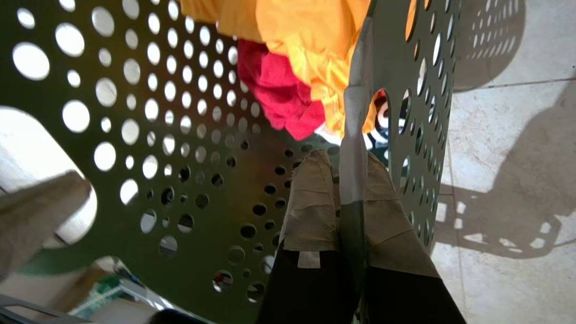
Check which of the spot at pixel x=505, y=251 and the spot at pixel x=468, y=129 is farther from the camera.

The spot at pixel x=505, y=251

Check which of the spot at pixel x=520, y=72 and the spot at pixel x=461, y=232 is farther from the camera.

The spot at pixel x=461, y=232

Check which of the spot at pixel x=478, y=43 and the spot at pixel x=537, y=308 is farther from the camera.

The spot at pixel x=537, y=308

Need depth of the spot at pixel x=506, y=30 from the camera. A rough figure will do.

16 inches

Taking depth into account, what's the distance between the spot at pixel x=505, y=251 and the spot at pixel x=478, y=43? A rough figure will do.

16 inches

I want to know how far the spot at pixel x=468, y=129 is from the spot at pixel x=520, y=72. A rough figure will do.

4 inches

